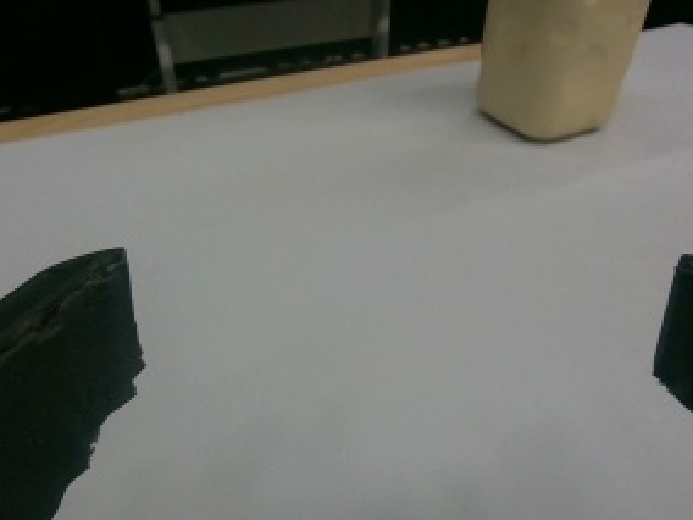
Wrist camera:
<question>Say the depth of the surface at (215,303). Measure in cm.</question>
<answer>24.7 centimetres.</answer>
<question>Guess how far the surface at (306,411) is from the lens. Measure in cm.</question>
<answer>20.1 centimetres.</answer>
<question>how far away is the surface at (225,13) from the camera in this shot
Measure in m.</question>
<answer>1.643 metres.</answer>
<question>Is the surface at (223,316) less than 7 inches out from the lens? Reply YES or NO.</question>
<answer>NO.</answer>
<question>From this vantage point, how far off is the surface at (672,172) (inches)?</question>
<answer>13.6 inches.</answer>
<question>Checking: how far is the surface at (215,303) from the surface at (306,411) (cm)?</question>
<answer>7.5 centimetres.</answer>
